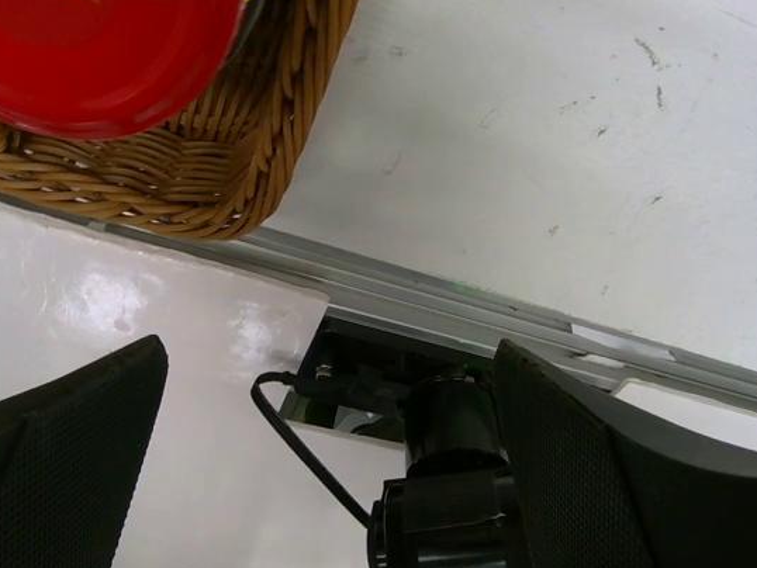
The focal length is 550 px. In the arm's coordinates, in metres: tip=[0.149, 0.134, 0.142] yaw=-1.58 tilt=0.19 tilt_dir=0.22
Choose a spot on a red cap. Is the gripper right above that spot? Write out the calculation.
Red cap: pixel (71, 28)
Where the gripper would land: (351, 134)
Gap right in the picture ~ -0.038 m
Gap up in the picture ~ 0.085 m
Picture right, in the arm's axes = (cos(yaw), sin(yaw)) = (cos(-1.58), sin(-1.58)) = (-0.009, -1.000)
Picture up, in the arm's axes = (-sin(yaw), cos(yaw)) = (1.000, -0.009)
Move = gap right * picture right + gap up * picture up = -0.038 * (-0.009, -1.000) + 0.085 * (1.000, -0.009) = (0.085, 0.037) m
New position = tip + move = (0.149, 0.134) + (0.085, 0.037) = (0.234, 0.171) m
Length of the move = sqrt(0.085**2 + 0.037**2) = 0.093 m
Lined up (within 0.02 m)? 0.093 >= 0.02, so no
